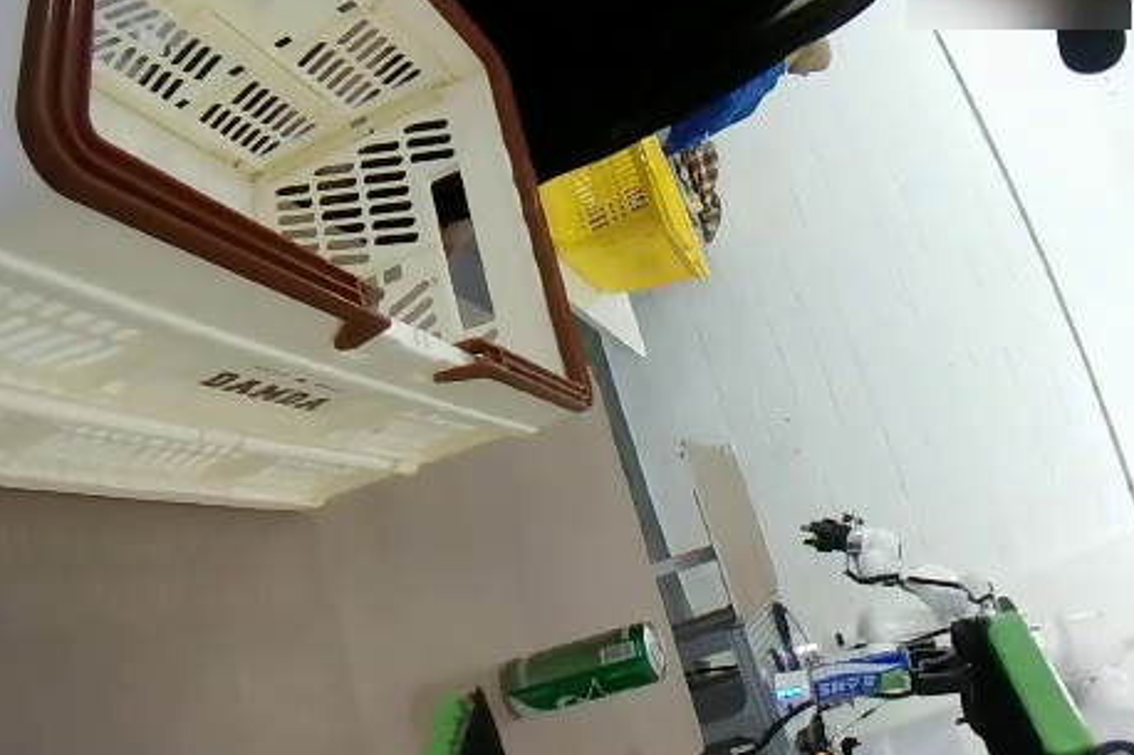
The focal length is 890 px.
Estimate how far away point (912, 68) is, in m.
4.94
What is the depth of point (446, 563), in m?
0.69
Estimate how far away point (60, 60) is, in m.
0.15
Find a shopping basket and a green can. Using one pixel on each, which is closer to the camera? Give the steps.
Shopping basket: pixel (154, 268), depth ≈ 19.8 cm
Green can: pixel (585, 667), depth ≈ 69.1 cm
Compare the depths: 19.8 < 69.1
Answer: shopping basket
